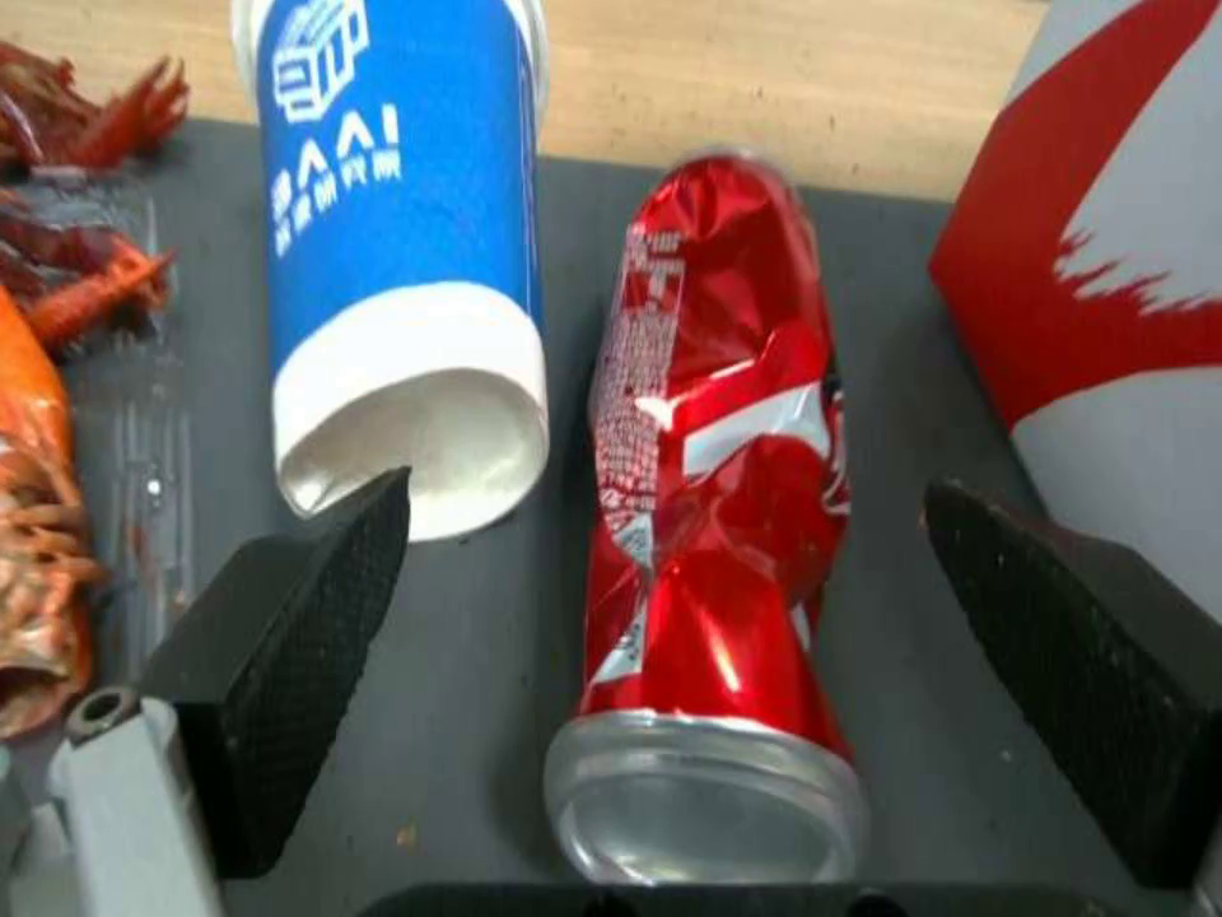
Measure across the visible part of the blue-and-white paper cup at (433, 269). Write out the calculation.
Physical size ≈ 6.2 cm
Edges: (267, 270), (538, 269)
Size in pixels = sqrt((538 - 267)^2 + (270 - 269)^2) = 271 px
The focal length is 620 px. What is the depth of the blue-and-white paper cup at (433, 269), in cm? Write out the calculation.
Depth = focal length * physical size / size in pixels = 620 * 6.2 / 271 = 14.2 cm
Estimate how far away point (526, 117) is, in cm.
17.1
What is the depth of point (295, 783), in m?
0.084
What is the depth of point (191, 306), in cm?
19.8
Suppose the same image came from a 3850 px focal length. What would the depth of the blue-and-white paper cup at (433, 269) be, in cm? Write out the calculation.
Depth = focal length * physical size / size in pixels = 3850 * 6.2 / 271 = 88.1 cm
